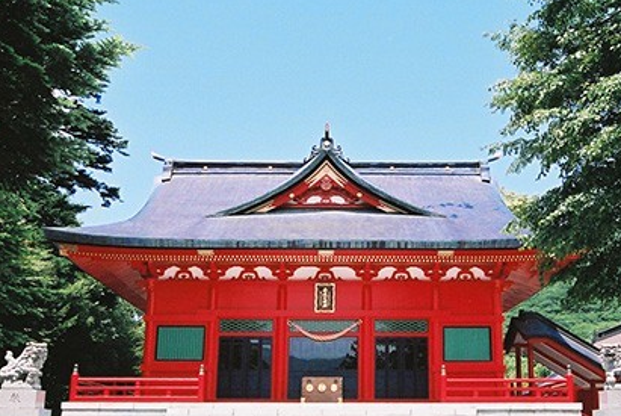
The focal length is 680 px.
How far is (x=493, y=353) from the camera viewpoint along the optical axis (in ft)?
62.9

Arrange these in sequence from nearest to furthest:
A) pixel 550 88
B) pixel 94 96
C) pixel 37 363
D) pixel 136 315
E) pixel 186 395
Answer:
pixel 550 88 → pixel 94 96 → pixel 37 363 → pixel 186 395 → pixel 136 315

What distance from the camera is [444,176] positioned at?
2781 centimetres

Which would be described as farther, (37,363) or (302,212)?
(302,212)

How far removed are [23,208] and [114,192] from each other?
2014 cm

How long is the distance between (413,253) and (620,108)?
940 cm

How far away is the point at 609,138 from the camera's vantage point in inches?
343

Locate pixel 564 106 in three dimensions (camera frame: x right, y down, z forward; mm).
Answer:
(3782, -1500, 10194)

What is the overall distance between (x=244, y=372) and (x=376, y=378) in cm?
391

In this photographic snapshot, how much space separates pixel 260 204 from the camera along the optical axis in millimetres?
21995

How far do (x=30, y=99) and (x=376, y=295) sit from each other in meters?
11.9

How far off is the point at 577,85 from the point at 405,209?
11.9m

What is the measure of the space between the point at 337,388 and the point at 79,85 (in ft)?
38.6

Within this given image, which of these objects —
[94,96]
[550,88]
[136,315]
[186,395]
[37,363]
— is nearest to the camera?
[550,88]

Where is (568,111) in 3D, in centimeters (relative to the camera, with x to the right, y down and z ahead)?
(379, -141, 1003)

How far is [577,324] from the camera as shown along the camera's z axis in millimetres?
47360

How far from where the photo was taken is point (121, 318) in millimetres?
28238

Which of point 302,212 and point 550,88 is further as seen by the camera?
point 302,212

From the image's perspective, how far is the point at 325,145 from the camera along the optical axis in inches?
889

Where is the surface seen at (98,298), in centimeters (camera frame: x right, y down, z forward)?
(-828, 357, 2674)

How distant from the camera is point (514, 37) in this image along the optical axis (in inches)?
449

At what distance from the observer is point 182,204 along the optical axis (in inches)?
967

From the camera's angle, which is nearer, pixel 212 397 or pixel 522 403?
pixel 522 403
